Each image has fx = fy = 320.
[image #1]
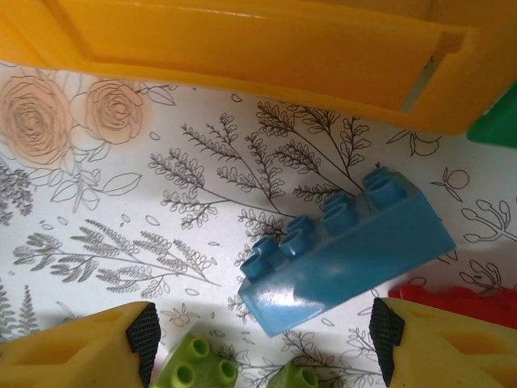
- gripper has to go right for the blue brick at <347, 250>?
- yes
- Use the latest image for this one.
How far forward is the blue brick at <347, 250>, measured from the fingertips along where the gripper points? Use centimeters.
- About 1.3 centimeters along the axis.
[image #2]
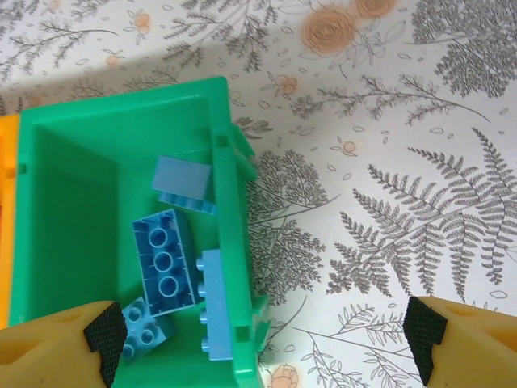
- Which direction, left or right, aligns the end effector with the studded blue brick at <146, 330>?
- Hmm, left.
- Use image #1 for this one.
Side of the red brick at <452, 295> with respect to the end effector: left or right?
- Right, that's it.
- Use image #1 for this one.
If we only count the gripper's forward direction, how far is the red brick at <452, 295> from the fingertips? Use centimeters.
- 1.9 centimeters from the fingertips.
